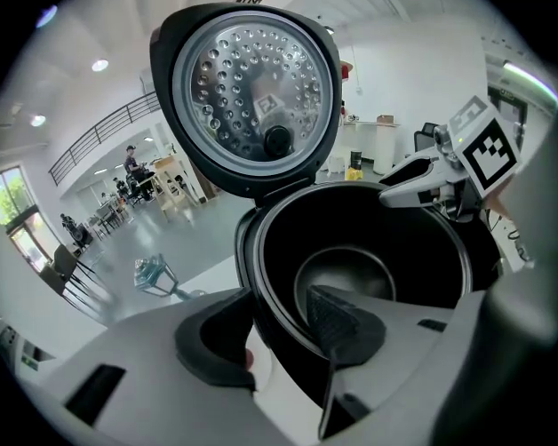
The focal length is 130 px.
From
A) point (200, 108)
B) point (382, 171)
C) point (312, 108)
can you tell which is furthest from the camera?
point (382, 171)

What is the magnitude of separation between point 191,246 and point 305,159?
5.143ft

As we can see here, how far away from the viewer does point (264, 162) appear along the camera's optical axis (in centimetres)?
19.0

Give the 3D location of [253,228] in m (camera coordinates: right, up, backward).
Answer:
(-0.030, -0.007, -0.156)

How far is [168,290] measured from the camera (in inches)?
7.54

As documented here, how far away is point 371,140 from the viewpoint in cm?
175.4

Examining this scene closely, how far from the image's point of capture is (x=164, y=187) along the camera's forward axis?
5.386 feet

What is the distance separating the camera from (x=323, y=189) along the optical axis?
0.537ft

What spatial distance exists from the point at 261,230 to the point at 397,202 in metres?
0.190

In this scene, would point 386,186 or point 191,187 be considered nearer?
point 386,186

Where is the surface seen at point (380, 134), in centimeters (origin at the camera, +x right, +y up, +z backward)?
(142.5, 123.8, -140.7)

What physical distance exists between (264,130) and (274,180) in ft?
0.249

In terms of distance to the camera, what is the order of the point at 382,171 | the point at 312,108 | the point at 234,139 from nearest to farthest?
the point at 234,139 < the point at 312,108 < the point at 382,171

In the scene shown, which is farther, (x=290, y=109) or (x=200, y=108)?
(x=290, y=109)

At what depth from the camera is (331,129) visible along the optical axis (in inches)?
8.03

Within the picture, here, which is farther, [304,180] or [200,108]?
[304,180]

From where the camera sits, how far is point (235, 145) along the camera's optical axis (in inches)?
6.14

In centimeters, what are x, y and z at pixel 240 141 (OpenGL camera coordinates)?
(-5.1, 10.7, -15.7)

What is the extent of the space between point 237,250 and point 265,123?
0.169 meters

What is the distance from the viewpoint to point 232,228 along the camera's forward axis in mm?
1427

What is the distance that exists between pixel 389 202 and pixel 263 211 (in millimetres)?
192

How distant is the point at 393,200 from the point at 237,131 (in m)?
0.232

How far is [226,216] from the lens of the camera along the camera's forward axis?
1612 millimetres
